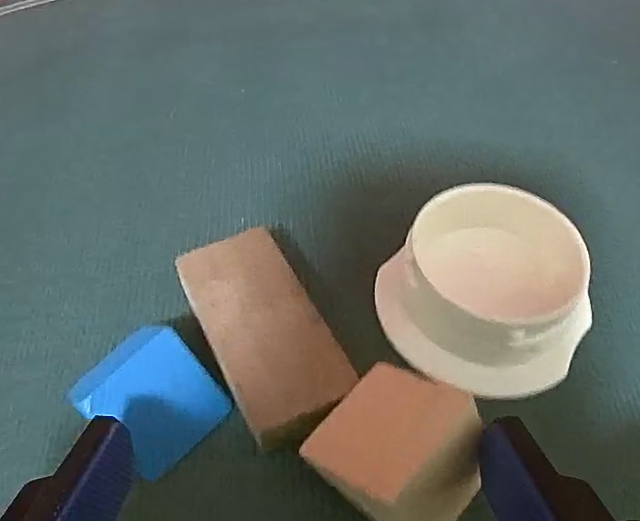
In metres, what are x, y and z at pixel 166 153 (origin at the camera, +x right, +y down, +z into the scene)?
(-0.060, -0.042, 0.212)

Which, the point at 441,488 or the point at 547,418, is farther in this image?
the point at 547,418

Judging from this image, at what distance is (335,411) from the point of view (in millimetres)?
123

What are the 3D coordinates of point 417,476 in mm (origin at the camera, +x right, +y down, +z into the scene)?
(19, 43, 105)

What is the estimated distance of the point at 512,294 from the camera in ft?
0.440

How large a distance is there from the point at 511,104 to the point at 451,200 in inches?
4.17

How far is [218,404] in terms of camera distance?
0.135 meters

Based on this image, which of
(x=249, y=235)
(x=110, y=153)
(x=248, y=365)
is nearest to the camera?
(x=248, y=365)

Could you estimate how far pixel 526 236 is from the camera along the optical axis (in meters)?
0.146

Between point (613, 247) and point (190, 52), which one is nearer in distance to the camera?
point (613, 247)

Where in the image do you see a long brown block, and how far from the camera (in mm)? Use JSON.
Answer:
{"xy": [262, 338], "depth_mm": 137}

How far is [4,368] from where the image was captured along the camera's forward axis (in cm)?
14.8

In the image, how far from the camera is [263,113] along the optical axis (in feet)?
0.749

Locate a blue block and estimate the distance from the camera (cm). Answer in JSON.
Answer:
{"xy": [152, 402], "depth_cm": 12.7}

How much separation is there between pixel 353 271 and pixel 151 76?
0.156m

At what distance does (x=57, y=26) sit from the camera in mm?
308

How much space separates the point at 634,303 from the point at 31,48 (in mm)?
336

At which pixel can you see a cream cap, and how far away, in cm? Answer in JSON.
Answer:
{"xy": [490, 302], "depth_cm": 13.3}

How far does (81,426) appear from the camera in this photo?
136 mm

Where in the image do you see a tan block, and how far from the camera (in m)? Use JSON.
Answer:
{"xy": [394, 453], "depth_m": 0.109}
